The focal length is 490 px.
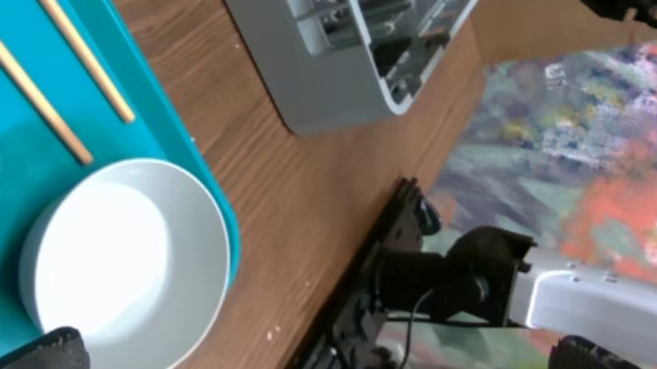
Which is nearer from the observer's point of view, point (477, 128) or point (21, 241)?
point (21, 241)

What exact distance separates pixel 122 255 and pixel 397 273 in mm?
267

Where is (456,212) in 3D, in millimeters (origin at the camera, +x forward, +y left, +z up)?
(1142, -300, -65)

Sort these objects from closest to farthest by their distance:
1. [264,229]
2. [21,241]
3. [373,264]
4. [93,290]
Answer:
[21,241], [93,290], [264,229], [373,264]

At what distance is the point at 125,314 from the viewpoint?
29.6 cm

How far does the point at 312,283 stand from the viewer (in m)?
0.46

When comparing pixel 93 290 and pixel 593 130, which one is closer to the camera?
pixel 93 290

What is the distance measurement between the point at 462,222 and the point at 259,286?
0.84m

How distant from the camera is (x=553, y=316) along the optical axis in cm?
39.2

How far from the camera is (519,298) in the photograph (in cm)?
39.8

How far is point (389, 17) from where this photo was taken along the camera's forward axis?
547 millimetres

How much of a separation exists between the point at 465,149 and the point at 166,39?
0.82 metres

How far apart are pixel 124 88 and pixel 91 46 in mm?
31

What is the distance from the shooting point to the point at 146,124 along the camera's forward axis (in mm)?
314

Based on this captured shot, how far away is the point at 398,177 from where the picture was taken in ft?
2.02

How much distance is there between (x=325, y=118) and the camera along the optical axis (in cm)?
41.6

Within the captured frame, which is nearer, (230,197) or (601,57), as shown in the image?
(230,197)

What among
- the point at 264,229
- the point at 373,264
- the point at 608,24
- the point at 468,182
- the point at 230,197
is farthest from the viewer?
the point at 468,182

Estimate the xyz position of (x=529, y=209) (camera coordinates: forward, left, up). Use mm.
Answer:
(1052, -434, -53)

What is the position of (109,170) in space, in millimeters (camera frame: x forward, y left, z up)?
(249, 114, 7)

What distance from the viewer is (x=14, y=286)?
0.25 meters

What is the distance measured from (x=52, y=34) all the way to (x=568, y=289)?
15.74 inches

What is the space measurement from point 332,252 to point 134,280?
0.23 metres
